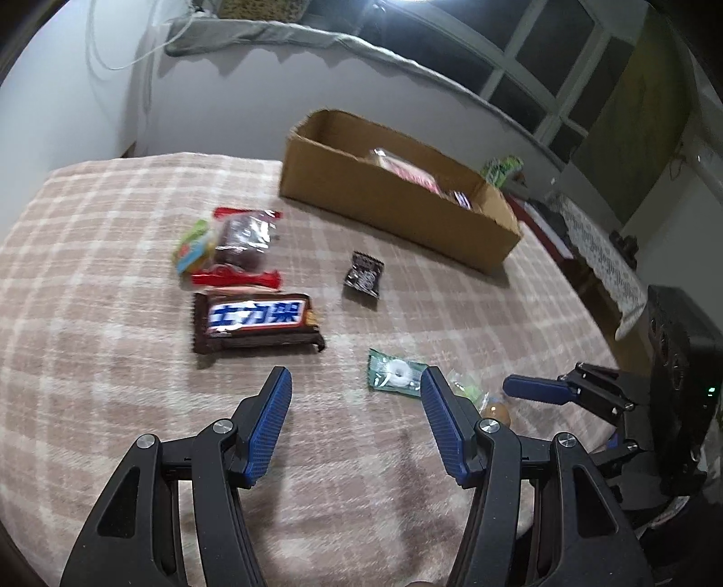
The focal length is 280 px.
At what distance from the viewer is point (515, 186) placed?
33.00 inches

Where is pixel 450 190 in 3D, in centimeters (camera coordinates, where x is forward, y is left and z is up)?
(38.0, -14.1, 16.6)

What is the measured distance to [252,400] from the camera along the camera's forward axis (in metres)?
0.092

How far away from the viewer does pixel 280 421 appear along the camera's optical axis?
100mm

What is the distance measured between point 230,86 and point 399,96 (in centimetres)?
44.1

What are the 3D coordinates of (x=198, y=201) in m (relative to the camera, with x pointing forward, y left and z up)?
(0.209, 0.141, 0.089)

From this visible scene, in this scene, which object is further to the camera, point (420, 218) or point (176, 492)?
point (420, 218)

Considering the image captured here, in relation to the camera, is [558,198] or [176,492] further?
[558,198]

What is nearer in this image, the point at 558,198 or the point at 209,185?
the point at 209,185

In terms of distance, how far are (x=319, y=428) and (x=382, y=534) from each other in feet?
0.227

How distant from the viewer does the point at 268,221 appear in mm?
184

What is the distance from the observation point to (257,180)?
0.258 metres

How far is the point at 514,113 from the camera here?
1.396 metres

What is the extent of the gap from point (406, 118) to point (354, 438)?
0.804 metres

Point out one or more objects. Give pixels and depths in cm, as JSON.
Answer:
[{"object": "bright multicolour sweet", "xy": [194, 248], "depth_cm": 15.3}]

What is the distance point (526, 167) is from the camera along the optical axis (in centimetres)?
89.5

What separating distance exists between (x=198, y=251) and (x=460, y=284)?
23.1 centimetres

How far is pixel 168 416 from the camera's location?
107 millimetres
